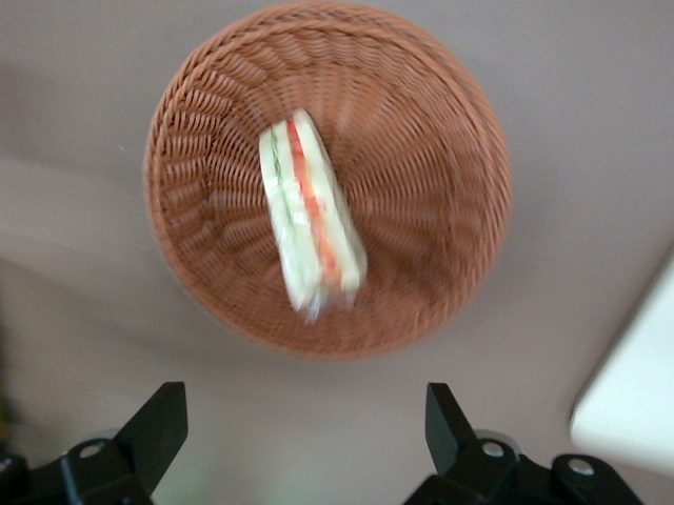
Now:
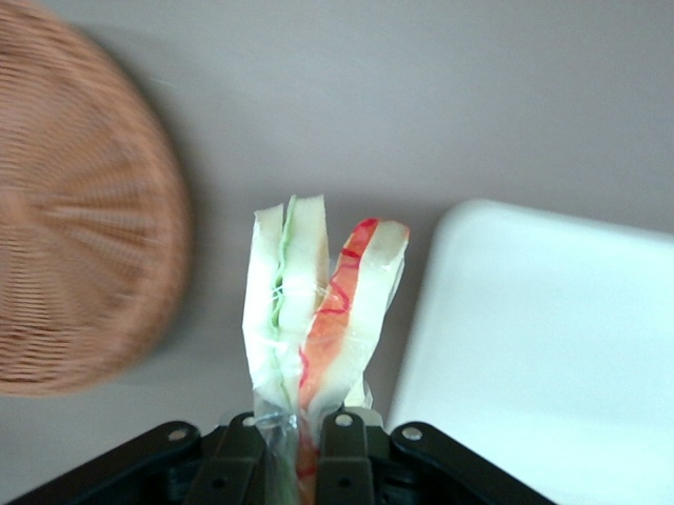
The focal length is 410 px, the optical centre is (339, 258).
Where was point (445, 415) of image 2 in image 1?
[633, 393]
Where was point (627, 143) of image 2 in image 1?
out of view
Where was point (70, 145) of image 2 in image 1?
[389, 152]
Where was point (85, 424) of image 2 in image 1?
[322, 378]
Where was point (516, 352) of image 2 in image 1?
out of view
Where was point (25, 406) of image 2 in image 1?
[273, 360]
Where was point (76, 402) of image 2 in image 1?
[319, 360]
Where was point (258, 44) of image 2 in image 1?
[578, 82]
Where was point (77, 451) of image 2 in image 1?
[308, 398]
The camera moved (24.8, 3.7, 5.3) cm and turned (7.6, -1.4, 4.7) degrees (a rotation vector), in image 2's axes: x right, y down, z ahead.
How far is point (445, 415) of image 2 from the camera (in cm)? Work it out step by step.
In image 1: (633, 393)
Lens distortion: small
With the camera's turn undone = (633, 393) rotated by (-7.6, 1.4, -4.7) degrees = (677, 432)
Disparity in x = 677 - 445 = 232 px
Pixels from centre = 677 - 339 = 338 px
Depth = (focal length * move right - pixels from centre * move ahead) / disparity = (410 * 24.8 - 338 * 5.3) / 232 = (10168 - 1791.4) / 232 = 8376.6 / 232 = 36.1 cm
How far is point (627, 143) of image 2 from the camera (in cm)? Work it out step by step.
In image 1: out of view, so can't triangulate
Depth by eye: about 29.0 cm
